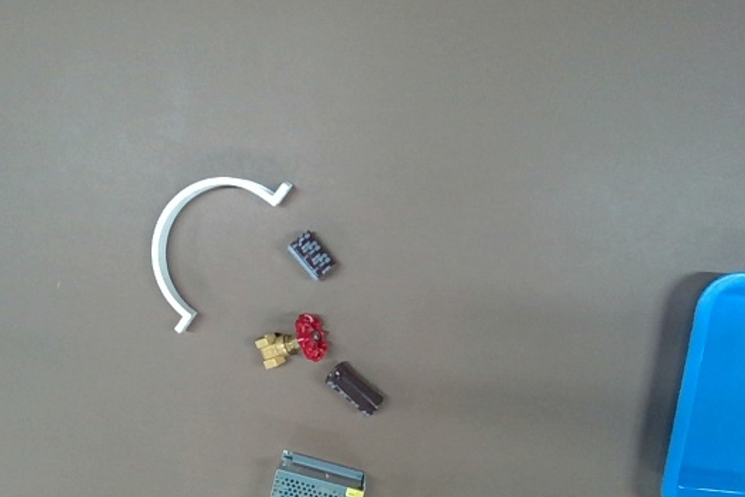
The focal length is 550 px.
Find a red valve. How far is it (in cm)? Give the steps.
Position in the image: (308, 326)
Edge pixels: (302, 315), (321, 359)
Apparent size = sqrt((321 - 302)^2 + (359 - 315)^2) = 48 px
Actual size: about 5.0 cm
Distance from the camera = focal length * actual size / apparent size = 550 * 5.0 / 48 = 57.3 cm
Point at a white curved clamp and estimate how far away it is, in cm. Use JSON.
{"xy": [163, 227], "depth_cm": 58.4}
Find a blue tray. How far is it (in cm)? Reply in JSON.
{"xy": [714, 462], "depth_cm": 59.1}
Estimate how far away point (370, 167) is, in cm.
57.3
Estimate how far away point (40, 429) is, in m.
0.661
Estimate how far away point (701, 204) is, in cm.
55.0
